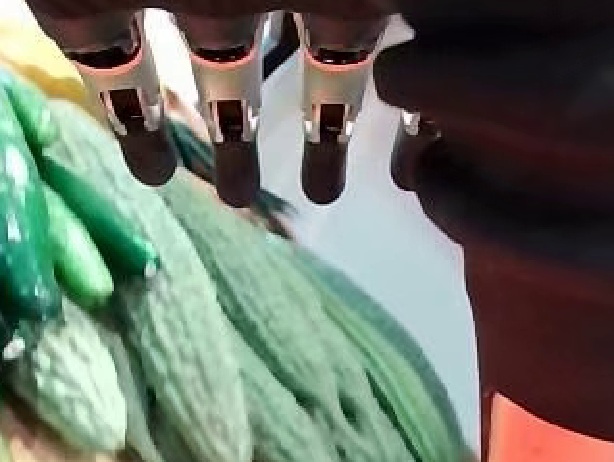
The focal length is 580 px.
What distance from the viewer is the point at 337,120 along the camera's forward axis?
172mm

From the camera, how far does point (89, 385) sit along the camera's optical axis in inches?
8.96

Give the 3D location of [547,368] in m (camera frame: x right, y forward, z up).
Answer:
(0.034, 0.080, -0.019)

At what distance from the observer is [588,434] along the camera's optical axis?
81 mm

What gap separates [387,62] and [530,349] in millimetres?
42

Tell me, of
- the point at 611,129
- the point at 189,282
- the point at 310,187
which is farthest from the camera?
the point at 189,282

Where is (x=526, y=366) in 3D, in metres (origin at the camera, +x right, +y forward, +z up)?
(0.032, 0.082, -0.020)

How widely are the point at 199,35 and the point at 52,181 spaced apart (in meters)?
0.172

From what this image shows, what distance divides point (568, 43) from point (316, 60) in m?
0.100

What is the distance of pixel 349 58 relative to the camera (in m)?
0.149

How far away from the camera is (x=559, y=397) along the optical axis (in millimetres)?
81

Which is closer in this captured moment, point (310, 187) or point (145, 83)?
point (145, 83)

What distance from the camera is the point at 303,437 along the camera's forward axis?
13.40 inches

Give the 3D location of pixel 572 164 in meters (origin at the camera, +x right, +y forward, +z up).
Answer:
(0.027, 0.063, 0.007)

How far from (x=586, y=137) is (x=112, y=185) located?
0.280 meters

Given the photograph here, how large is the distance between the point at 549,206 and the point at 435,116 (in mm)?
17

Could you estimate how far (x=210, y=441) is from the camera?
248 millimetres

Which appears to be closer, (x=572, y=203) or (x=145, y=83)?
(x=572, y=203)

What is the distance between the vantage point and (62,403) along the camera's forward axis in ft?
0.725

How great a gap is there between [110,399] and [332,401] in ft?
0.632

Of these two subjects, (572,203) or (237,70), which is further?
(237,70)

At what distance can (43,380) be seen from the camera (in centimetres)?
22.3

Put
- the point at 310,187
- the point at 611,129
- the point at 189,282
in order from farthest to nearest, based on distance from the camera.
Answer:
the point at 189,282 > the point at 310,187 > the point at 611,129
